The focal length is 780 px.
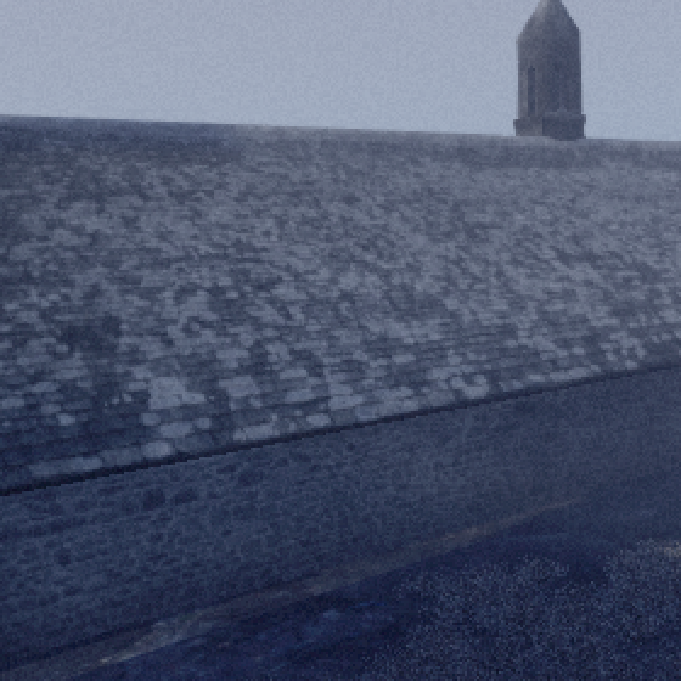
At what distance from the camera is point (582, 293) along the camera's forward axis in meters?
20.2

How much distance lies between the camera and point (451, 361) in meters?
17.1

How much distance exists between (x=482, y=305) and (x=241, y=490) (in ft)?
25.3

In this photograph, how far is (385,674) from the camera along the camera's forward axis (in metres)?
9.88

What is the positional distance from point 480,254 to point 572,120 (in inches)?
331

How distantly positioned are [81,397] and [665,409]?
46.1ft

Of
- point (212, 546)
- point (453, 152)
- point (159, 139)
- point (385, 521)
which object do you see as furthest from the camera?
point (453, 152)

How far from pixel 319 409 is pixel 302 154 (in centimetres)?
839

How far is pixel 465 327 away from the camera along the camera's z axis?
1799 cm

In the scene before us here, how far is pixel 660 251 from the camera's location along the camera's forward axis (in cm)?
2310

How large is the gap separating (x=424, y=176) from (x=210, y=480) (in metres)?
11.6

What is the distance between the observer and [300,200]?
19.6 meters

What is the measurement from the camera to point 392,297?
708 inches

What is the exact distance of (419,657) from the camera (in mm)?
10437

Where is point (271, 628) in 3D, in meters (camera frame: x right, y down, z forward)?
(-1.16, 4.85, 12.62)

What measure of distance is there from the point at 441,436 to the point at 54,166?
31.8 ft

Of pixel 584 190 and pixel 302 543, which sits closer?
pixel 302 543

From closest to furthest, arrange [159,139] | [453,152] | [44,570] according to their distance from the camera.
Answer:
[44,570], [159,139], [453,152]

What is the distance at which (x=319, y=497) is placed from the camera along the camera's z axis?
15.0 m

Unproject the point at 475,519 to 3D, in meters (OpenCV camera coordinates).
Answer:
(3.05, 4.00, 16.82)

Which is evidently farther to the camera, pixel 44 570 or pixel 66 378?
pixel 66 378

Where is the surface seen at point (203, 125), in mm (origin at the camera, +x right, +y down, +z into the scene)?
(-3100, -4842, 20496)
